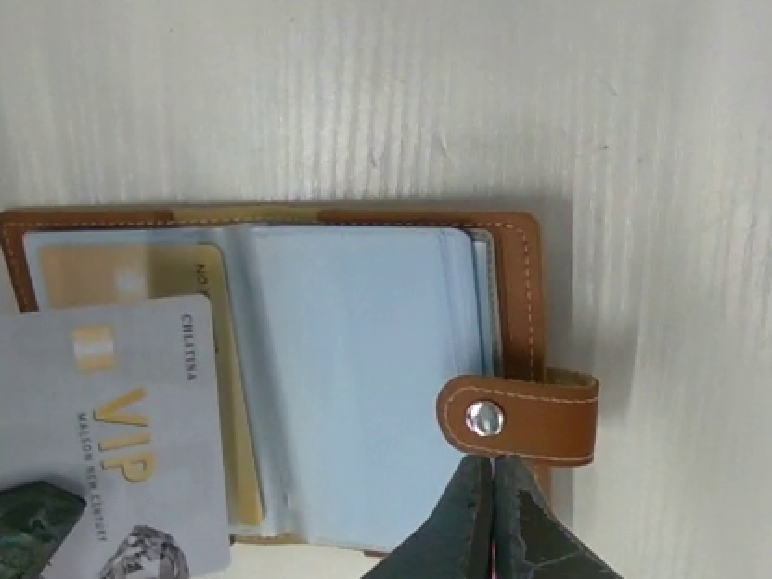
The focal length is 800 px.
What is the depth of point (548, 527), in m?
0.104
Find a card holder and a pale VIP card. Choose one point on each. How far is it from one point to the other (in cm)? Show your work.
Card holder: pixel (299, 251), depth ≈ 20.5 cm
Pale VIP card: pixel (91, 377), depth ≈ 19.4 cm
Gap across the image ≈ 5.8 cm
Depth gap = 20.5 - 19.4 = 1.1 cm
Total distance = √(gap across the image² + depth gap²) = √(5.8² + 1.1²) = 5.9 cm
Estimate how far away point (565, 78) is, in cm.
18.9
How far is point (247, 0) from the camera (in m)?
0.195
